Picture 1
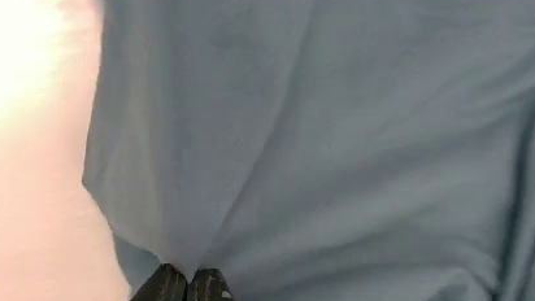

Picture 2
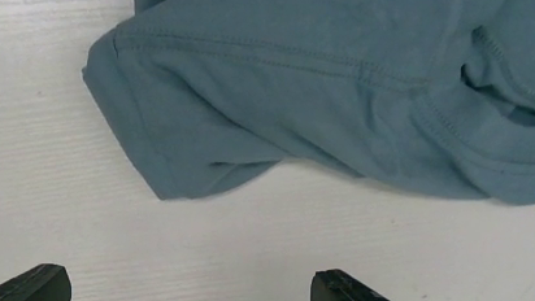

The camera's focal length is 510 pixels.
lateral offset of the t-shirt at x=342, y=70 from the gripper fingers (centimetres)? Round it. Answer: right by 7 cm
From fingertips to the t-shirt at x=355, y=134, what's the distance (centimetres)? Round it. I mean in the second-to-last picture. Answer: 14 cm
